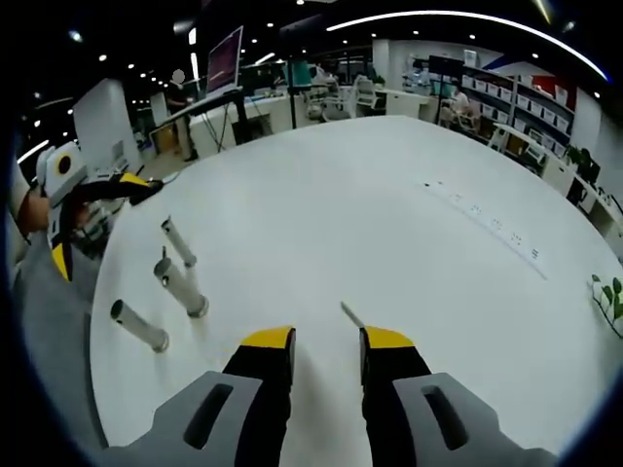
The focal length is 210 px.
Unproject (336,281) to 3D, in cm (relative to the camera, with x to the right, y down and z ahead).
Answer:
(1.4, 4.0, 18.8)

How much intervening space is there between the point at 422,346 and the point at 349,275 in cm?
9.4

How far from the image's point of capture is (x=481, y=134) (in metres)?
2.84

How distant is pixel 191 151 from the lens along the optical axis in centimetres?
288.1

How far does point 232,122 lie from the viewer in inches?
63.93

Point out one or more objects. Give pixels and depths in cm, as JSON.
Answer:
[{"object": "thin cotter pin", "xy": [350, 313], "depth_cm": 16.3}]

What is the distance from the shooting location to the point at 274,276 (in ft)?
0.64

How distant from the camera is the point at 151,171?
2.93 meters

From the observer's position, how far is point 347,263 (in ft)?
0.67

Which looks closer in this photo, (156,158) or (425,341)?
(425,341)

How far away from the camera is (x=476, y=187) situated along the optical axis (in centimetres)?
30.9

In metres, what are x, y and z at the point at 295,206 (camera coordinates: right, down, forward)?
(-0.035, -0.043, 0.279)

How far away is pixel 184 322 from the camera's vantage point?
0.16 meters

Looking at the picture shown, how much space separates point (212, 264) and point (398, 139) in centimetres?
53.5

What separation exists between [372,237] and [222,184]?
29.5 centimetres

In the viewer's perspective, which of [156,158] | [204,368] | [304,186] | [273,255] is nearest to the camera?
[204,368]

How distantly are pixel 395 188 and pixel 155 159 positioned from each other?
230.20 inches

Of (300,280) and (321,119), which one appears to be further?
(321,119)
